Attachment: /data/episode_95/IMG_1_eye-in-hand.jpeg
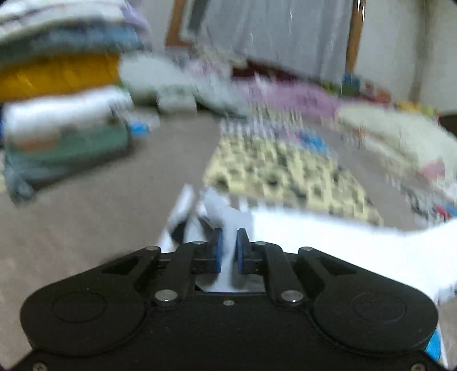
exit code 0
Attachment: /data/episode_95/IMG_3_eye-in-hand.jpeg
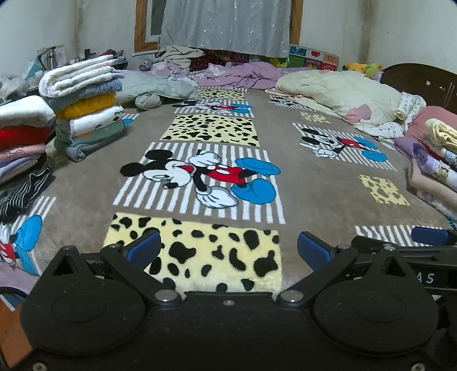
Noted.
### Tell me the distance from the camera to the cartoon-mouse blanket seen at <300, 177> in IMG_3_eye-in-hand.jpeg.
496 millimeters

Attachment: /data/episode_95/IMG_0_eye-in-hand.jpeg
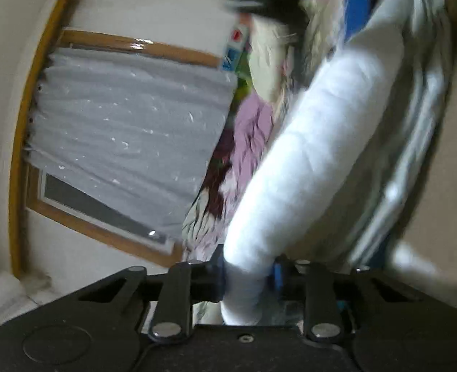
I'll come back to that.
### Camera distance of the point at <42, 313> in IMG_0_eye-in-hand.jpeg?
56 millimeters

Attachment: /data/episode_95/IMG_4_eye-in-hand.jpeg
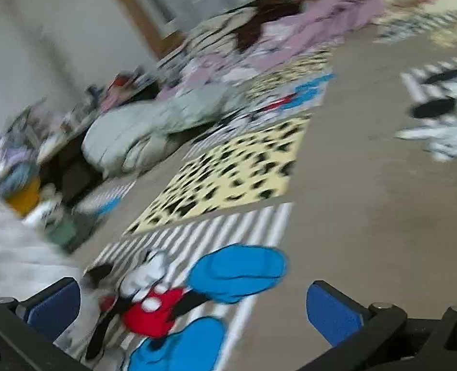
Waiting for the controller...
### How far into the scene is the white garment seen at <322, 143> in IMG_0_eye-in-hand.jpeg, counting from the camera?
105 millimeters

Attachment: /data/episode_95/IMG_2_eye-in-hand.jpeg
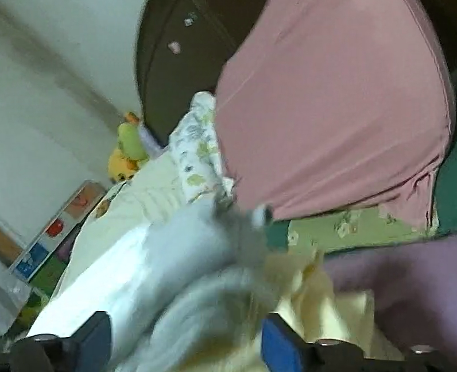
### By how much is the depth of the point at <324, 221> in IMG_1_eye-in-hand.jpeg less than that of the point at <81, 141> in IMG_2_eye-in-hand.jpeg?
1538 millimeters

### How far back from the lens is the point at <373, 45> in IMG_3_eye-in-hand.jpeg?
1334 millimeters

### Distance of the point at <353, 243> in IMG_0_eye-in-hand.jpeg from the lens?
127 millimeters

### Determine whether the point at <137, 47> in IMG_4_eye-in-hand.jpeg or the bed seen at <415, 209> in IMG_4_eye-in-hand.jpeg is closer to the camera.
the bed seen at <415, 209> in IMG_4_eye-in-hand.jpeg

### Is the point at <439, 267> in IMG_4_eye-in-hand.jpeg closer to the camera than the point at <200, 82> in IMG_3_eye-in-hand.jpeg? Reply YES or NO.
YES

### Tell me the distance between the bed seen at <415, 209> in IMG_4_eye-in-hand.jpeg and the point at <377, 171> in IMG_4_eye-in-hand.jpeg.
81 millimeters

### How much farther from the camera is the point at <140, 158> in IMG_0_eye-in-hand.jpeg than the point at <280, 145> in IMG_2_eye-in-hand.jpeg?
1102 millimeters

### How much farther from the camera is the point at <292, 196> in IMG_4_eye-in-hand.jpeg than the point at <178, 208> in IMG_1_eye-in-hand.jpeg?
150 millimeters

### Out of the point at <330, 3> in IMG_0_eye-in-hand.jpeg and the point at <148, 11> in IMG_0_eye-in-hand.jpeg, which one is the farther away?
the point at <148, 11> in IMG_0_eye-in-hand.jpeg

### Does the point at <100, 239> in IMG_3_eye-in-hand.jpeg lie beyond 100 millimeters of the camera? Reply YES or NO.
YES

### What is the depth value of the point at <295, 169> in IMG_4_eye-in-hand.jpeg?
434 millimeters

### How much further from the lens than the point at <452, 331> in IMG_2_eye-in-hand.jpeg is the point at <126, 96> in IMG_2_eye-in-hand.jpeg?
1364 millimeters

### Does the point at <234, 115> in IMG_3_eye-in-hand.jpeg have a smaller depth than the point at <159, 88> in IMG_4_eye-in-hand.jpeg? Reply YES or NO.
YES

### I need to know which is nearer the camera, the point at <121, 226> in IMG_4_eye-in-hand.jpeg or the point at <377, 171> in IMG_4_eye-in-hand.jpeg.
the point at <377, 171> in IMG_4_eye-in-hand.jpeg

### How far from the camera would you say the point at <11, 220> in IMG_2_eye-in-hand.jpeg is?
1636 millimeters

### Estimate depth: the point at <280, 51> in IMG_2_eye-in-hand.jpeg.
551 millimeters

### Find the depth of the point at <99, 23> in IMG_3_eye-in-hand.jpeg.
1338 millimeters

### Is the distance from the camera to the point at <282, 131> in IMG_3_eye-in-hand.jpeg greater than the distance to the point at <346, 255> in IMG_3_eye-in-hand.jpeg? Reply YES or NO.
YES

